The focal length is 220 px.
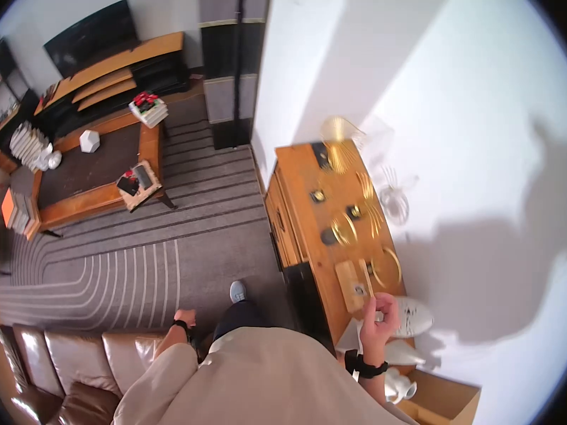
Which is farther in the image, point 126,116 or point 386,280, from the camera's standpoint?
point 126,116

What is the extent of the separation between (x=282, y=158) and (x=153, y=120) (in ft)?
3.171

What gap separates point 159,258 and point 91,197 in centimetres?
68.9

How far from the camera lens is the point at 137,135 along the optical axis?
1.182 m

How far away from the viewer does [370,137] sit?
2.908 ft

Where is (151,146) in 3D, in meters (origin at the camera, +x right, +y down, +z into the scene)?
(-0.855, -0.432, 1.190)

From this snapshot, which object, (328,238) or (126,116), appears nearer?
(328,238)

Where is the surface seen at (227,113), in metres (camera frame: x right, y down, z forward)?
(-0.370, -0.663, 1.315)

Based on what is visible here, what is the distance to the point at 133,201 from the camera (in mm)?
1038

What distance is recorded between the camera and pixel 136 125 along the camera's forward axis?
1.219m

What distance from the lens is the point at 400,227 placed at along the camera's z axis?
850 mm

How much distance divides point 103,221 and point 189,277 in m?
0.813

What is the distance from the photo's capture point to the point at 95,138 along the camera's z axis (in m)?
1.007

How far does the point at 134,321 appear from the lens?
1218mm

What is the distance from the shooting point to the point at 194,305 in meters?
1.393

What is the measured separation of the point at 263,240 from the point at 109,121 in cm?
155.3

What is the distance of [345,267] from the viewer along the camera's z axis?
81.2 centimetres

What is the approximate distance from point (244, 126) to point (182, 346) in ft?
5.178

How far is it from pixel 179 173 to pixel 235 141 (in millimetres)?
535

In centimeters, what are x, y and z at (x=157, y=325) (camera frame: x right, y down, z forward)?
(-93.0, 85.1, 127.1)
